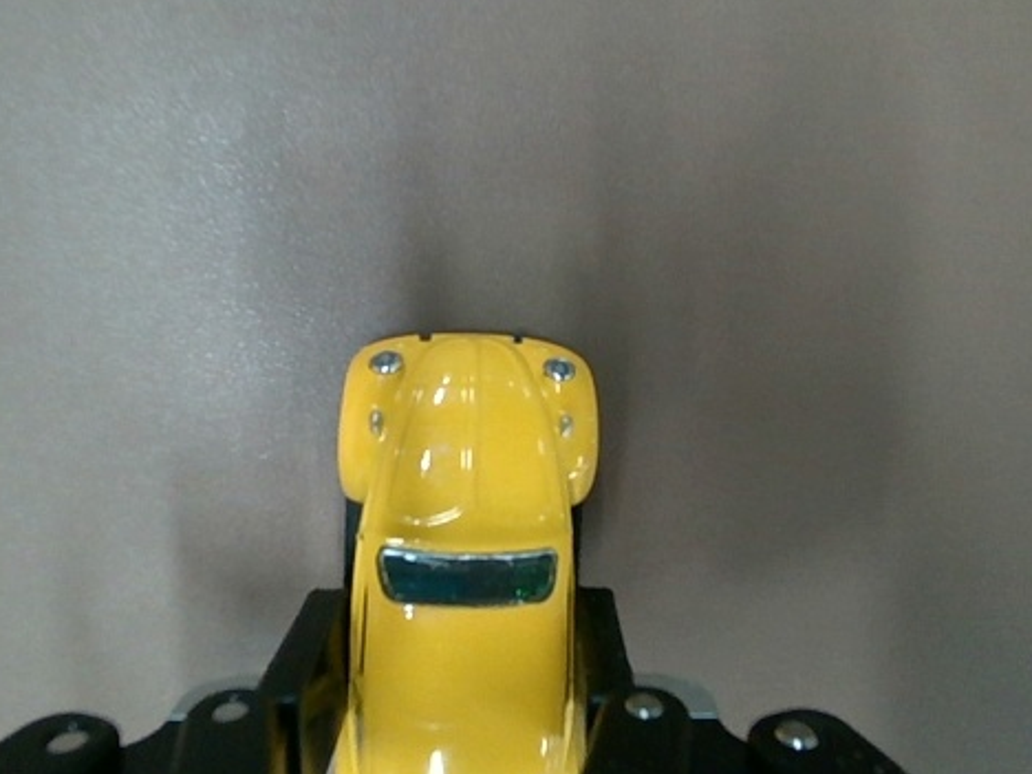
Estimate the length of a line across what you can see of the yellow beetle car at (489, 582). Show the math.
True size ~ 3.6 cm
Edge pixels: (350, 581), (573, 583)
Size in the image = sqrt((573 - 350)**2 + (583 - 581)**2) = 223 px
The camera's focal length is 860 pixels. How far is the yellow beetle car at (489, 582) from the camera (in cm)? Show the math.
Depth = focal length * true size / size in the image = 860 * 3.6 / 223 = 13.9 cm
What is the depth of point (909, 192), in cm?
17.2
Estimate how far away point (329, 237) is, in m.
0.163
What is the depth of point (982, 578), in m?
0.179
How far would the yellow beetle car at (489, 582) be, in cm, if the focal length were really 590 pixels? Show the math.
Depth = focal length * true size / size in the image = 590 * 3.6 / 223 = 9.5 cm
